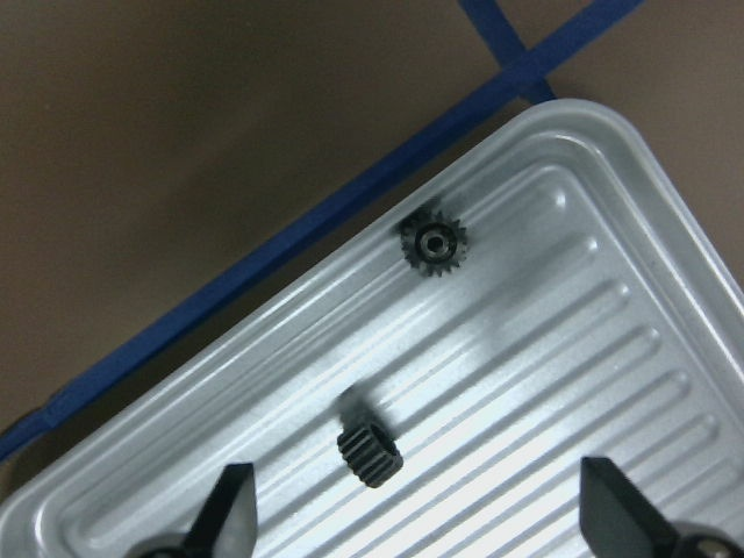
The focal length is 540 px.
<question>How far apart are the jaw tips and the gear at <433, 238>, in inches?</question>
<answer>It measures 2.8 inches.</answer>
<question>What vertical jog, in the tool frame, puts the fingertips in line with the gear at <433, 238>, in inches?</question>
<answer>It's 2.7 inches up in the gripper's frame.</answer>
